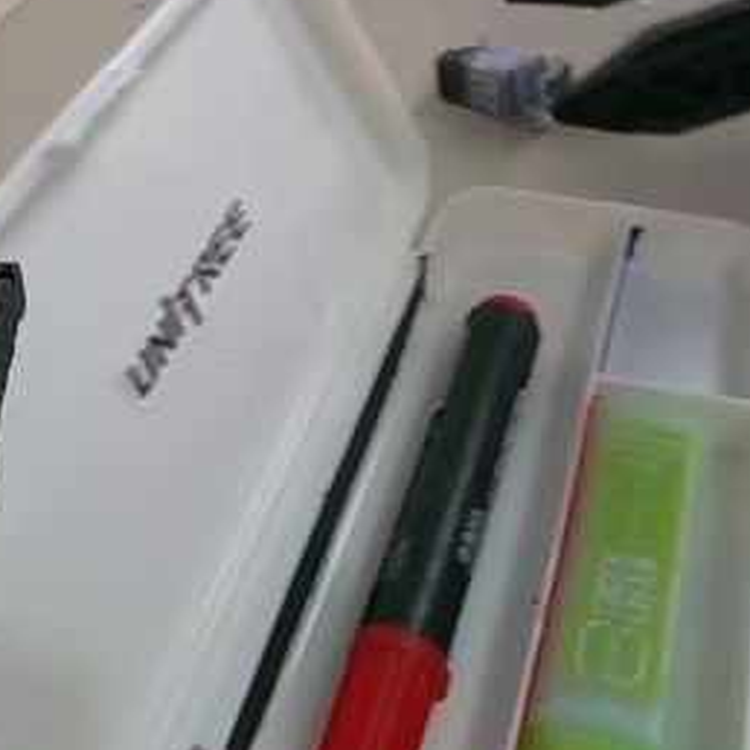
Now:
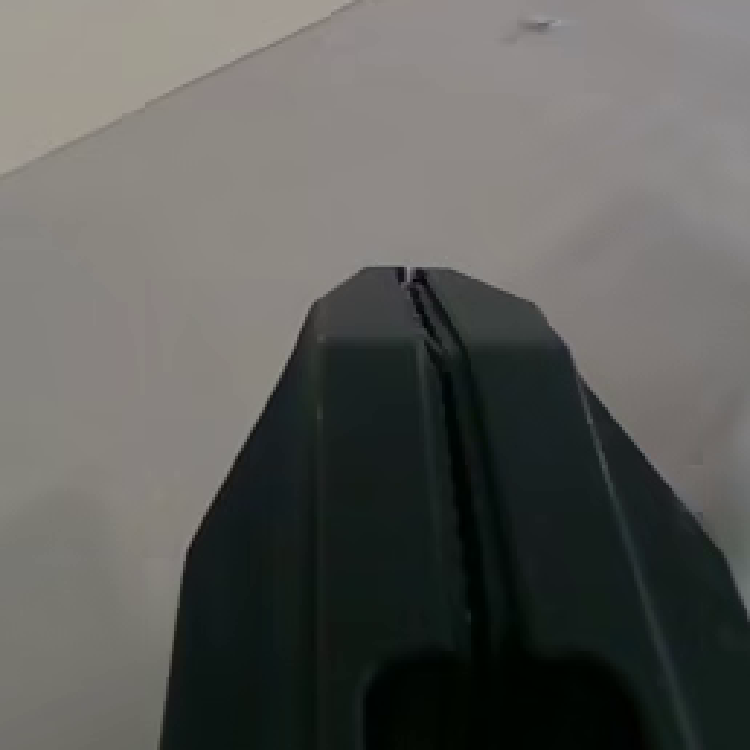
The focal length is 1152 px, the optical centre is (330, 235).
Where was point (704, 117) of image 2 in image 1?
hidden
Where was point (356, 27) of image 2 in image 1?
[4, 51]
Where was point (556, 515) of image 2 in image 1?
on the gripper
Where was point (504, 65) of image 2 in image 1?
hidden
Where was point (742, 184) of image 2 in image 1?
hidden
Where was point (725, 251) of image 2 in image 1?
hidden
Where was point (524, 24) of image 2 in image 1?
out of view
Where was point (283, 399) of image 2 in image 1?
on the gripper
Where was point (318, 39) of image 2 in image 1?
out of view
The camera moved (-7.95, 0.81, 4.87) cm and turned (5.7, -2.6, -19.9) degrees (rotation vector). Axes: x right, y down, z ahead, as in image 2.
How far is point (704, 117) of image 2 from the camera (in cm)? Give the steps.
Match in image 1: hidden, so can't triangulate
Estimated depth ≈ 34.3 cm
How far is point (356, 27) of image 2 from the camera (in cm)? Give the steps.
Match in image 1: (4, 51)
Lens distortion: small
Without the rotation = (4, 51) rotated by (-5.7, 2.6, 19.9) degrees = (123, 78)
Parallax in x = 123 − 356 = -233 px
Pixels from centre = 123 − 330 = -207 px
Depth = (focal length × move right − pixels from centre × move ahead) ÷ parallax = (1152 × (-7.95) − (-207) × 4.87) ÷ (-233) = (-9158.4 − (-1008.09)) ÷ (-233) = -8150.31 ÷ (-233) = 35.0 cm
